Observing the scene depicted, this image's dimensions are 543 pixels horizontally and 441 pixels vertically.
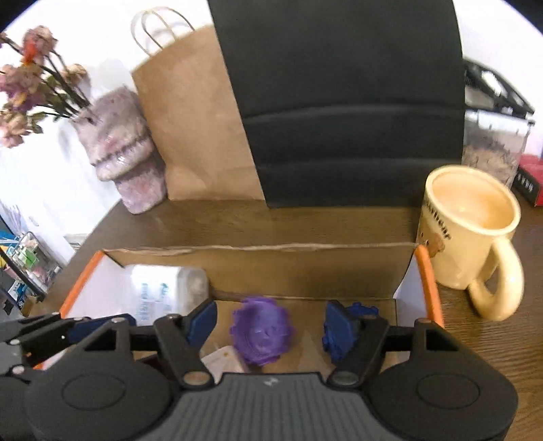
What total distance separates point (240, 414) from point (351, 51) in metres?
0.273

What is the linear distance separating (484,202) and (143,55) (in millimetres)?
542

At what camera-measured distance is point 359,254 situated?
17.6cm

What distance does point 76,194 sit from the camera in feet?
2.223

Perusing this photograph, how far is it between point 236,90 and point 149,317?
257 millimetres

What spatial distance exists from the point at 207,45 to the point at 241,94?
0.334 feet

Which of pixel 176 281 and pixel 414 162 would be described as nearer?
pixel 176 281

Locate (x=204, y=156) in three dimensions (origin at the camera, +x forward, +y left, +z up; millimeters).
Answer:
(359, 103, 135)

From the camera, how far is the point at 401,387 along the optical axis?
48 mm

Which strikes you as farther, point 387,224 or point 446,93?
point 387,224

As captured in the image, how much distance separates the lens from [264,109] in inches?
10.09

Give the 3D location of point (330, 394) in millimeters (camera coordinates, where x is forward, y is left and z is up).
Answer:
(50, -13, -35)

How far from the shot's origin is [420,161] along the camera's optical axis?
23.7 cm

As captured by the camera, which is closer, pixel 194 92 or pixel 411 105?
pixel 411 105

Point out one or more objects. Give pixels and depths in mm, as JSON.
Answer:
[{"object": "brown paper bag", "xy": [193, 129], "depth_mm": 336}, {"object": "cream mug", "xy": [472, 231], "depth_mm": 144}, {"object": "box", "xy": [272, 248], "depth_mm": 191}, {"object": "black bag", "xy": [346, 112], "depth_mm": 231}]

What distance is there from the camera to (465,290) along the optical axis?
0.603 ft

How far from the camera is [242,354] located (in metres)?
0.178

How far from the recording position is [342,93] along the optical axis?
21.7 centimetres
